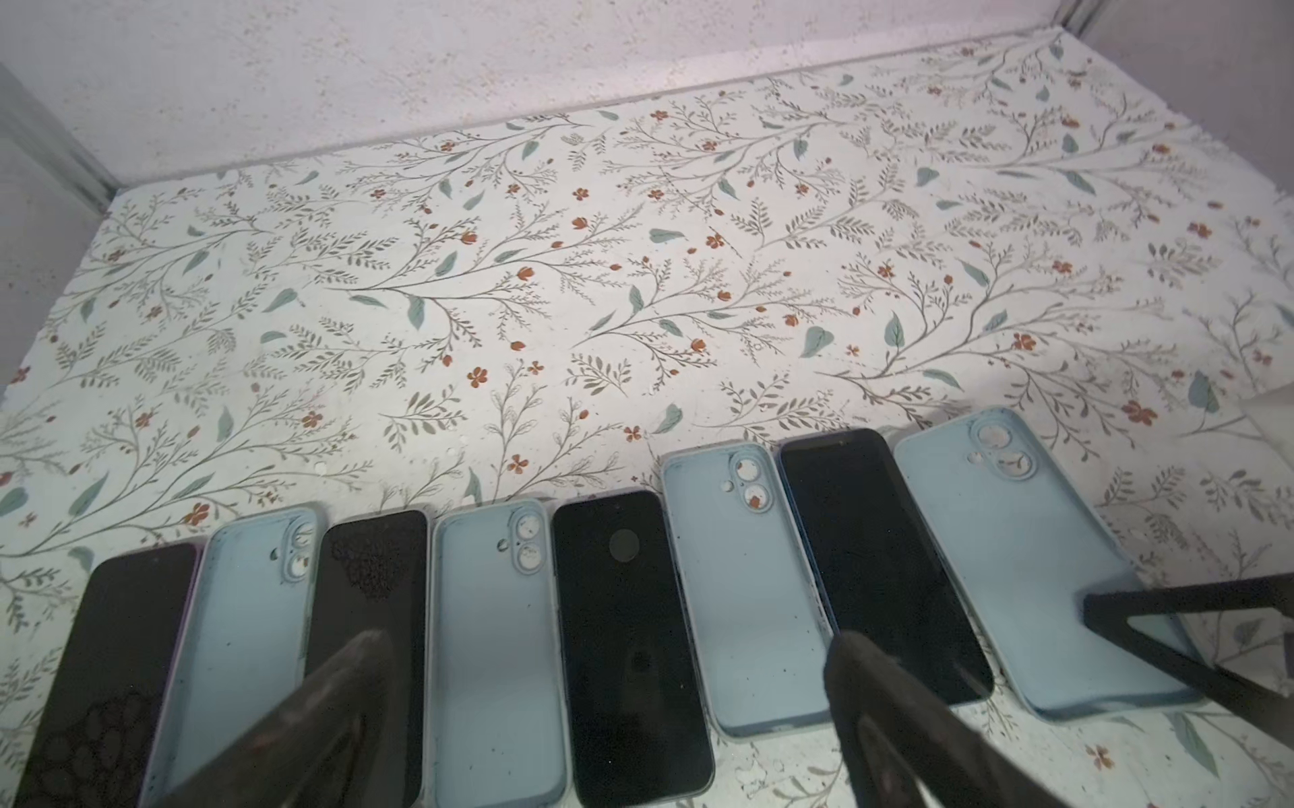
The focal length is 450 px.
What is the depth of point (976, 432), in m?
0.31
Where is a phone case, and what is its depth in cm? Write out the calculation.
Location: (761, 632)
Endpoints: (685, 601), (811, 575)
Span in pixels = √((811 − 685)² + (601 − 575)²) = 129 px
Actual span ≈ 7.8 cm
Depth = focal length × actual span ÷ span in pixels = 450 × 7.8 ÷ 129 = 27.2 cm
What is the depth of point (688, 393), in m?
0.34
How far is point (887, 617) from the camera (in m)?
0.26
